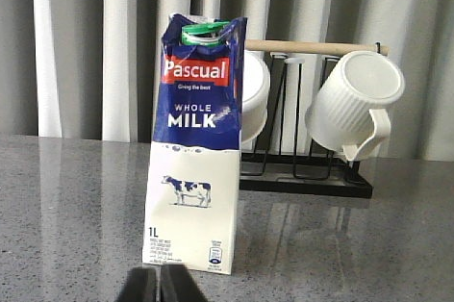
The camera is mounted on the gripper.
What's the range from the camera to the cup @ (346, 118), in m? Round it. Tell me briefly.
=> The range from the camera to the cup @ (346, 118) is 0.53 m.
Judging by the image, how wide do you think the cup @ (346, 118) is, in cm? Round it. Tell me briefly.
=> The true width of the cup @ (346, 118) is 8 cm.
